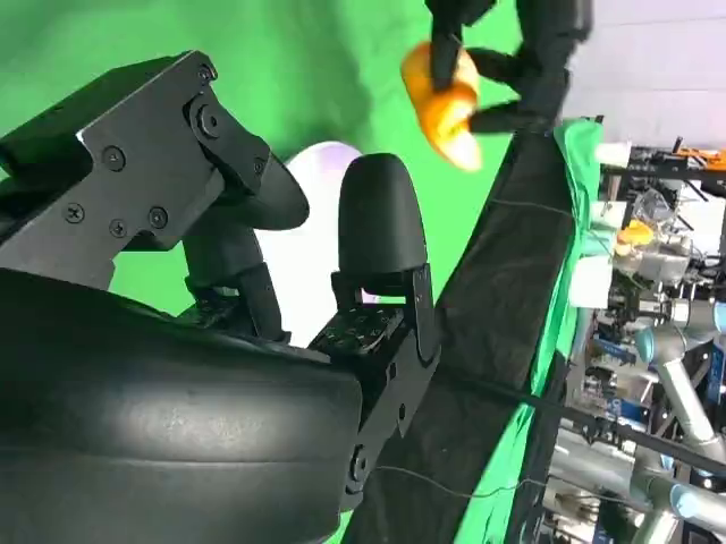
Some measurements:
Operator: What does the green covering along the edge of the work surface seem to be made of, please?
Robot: It seems to be made of fabric.
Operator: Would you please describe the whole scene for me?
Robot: A large black robotic hand is in the foreground above a bright green surface with a pale, rounded object on it. Near the top, another black gripper holds an orange-yellow item that looks like bread. On the right there is a cluttered work area with robot arms and assorted equipment.
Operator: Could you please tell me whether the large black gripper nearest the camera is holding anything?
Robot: No, its black fingers don't appear to be holding anything.
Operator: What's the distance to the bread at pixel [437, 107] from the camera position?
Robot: 30.8 cm.
